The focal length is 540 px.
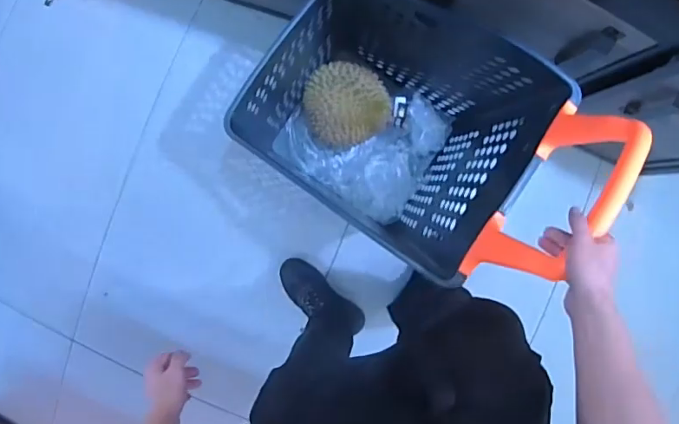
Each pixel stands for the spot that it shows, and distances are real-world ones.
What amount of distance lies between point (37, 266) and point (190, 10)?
805 mm

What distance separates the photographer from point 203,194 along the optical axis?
132.7 cm

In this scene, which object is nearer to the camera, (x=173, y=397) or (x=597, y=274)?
(x=597, y=274)

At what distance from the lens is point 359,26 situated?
1104 millimetres

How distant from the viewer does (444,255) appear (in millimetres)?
829

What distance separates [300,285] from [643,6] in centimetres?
96.5

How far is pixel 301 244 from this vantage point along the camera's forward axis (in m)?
1.322

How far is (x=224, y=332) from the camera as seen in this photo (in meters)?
1.321

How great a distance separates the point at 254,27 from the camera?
4.318 ft

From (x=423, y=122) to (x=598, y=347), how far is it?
803mm

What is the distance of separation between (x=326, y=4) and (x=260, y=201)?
0.568m

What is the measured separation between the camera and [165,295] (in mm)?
1324

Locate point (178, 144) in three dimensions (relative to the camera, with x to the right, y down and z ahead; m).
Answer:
(-0.416, -0.175, 1.330)

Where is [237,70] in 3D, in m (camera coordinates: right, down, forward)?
(-0.266, -0.370, 1.347)

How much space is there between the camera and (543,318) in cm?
74.6

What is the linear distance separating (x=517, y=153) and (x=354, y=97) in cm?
40.3

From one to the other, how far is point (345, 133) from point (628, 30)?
0.625m

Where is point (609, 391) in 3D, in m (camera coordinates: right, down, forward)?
(0.239, 0.156, 0.410)

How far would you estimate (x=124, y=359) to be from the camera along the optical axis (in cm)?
130.9
